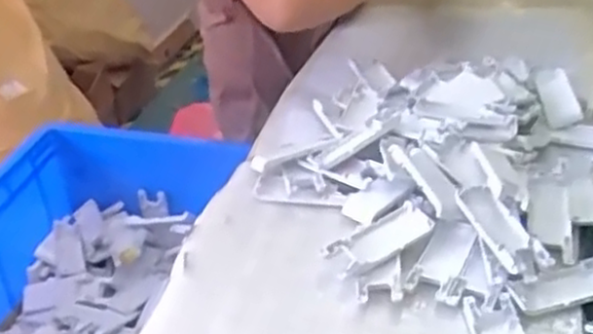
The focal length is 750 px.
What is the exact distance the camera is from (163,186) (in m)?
1.065

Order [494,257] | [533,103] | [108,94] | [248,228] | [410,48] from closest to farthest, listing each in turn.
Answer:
[494,257]
[248,228]
[533,103]
[410,48]
[108,94]

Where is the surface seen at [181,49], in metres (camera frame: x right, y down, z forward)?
(-0.429, -0.440, 2.801)

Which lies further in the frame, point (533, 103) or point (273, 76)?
point (273, 76)

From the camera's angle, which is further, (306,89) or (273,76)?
(273,76)

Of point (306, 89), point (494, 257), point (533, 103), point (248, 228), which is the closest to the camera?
point (494, 257)

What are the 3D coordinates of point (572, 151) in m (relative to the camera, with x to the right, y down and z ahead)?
(0.303, -0.017, 0.825)

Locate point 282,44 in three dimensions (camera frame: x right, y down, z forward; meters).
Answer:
(-0.020, -0.182, 1.114)

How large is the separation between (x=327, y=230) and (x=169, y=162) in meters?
0.381

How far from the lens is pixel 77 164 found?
42.59 inches

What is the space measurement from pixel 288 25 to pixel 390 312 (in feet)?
1.376

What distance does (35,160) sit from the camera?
3.378ft

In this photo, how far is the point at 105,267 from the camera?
3.484 feet

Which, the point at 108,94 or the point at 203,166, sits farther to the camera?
the point at 108,94

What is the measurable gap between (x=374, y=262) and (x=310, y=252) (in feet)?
0.221

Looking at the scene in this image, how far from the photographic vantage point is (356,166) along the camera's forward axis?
782 millimetres

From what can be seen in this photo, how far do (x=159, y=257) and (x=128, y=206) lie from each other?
8.9 cm

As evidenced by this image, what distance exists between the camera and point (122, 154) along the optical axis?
41.82 inches

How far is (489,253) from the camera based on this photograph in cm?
65.4

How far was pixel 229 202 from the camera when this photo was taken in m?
0.778

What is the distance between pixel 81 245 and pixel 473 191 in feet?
2.018

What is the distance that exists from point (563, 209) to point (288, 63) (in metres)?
0.546

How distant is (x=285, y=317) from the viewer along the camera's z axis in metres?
0.649
